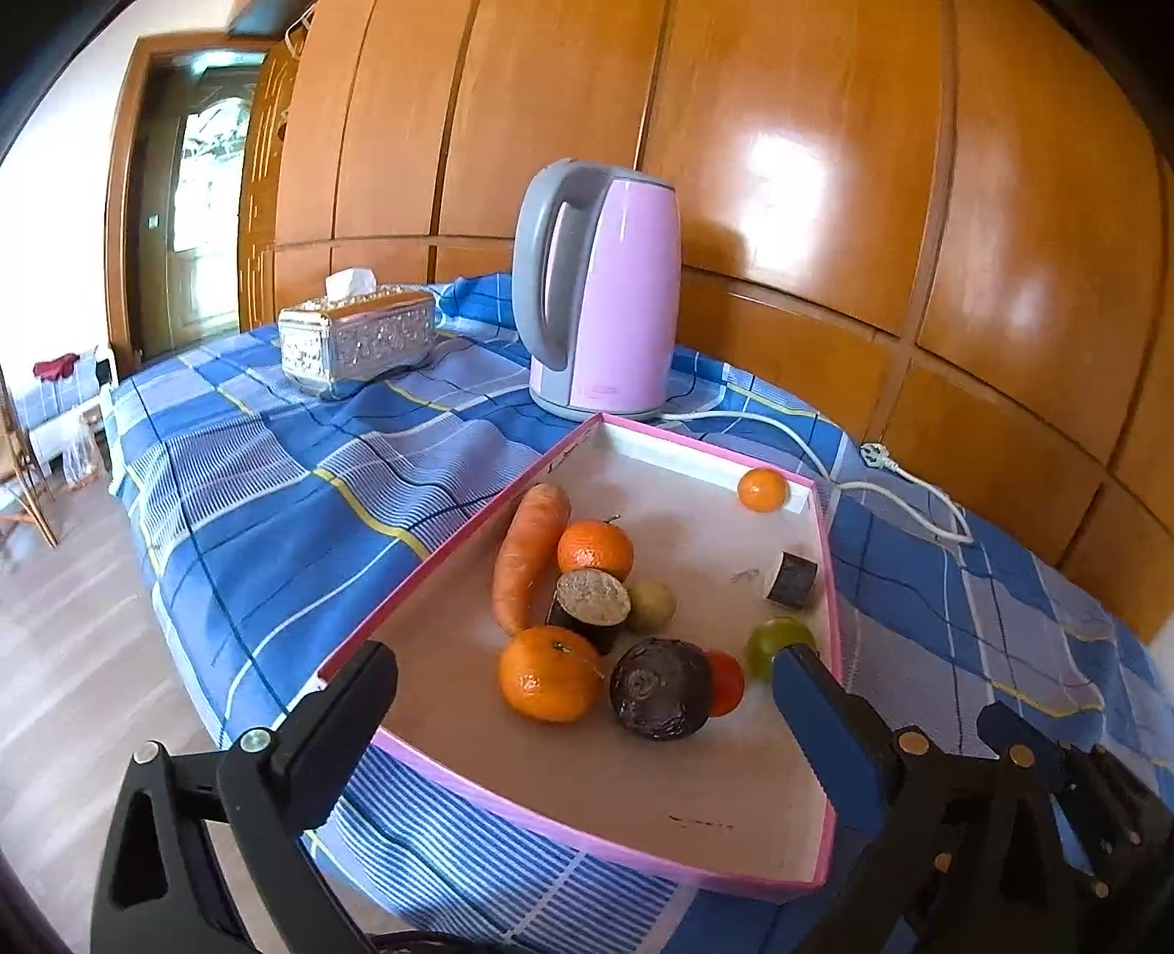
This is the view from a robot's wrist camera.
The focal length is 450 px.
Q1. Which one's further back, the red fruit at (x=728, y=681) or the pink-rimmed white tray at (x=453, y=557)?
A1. pink-rimmed white tray

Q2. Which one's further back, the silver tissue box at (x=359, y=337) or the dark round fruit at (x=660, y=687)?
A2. silver tissue box

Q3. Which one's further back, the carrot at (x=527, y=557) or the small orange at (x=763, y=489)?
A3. small orange

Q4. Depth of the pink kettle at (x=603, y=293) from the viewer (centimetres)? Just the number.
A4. 35.3

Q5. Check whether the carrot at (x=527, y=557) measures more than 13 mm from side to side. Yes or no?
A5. yes

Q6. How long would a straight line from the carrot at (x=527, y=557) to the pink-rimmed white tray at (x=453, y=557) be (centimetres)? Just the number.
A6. 3.5

